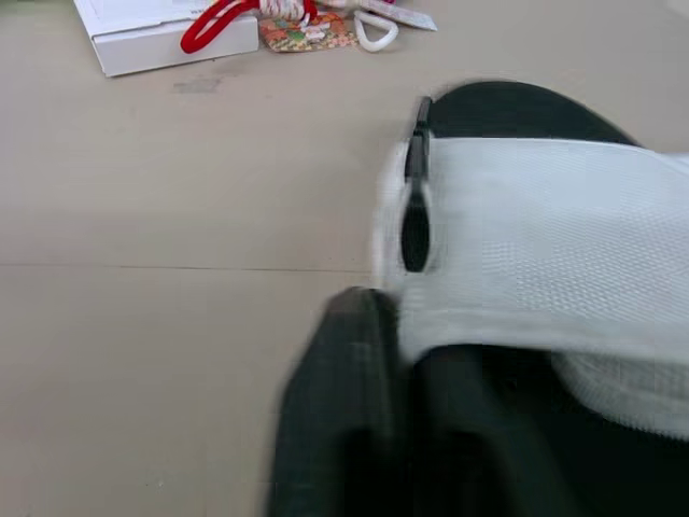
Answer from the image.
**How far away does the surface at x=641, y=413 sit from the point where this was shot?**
Roughly 75mm.

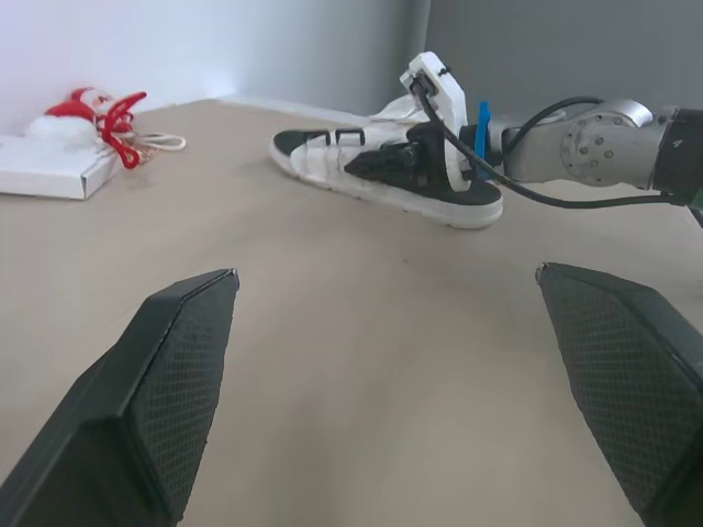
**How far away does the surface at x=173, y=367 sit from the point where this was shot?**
Roughly 67mm.

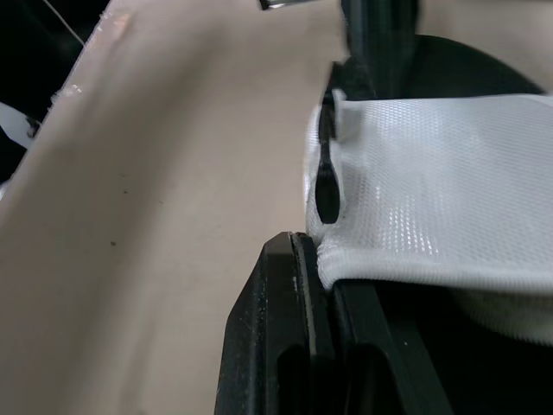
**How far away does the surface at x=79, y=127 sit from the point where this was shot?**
Roughly 204mm.

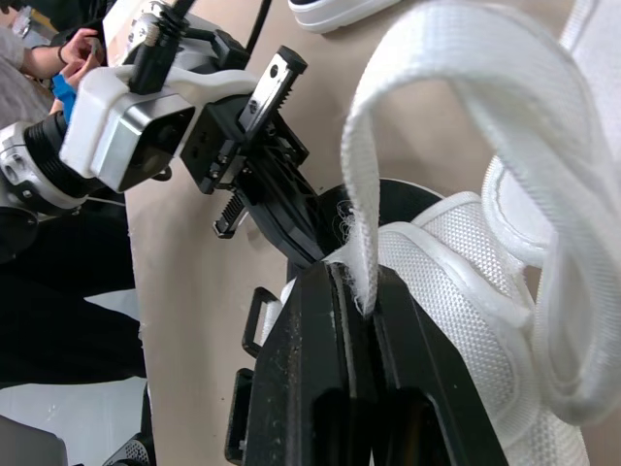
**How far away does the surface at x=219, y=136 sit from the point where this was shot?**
Roughly 187mm.

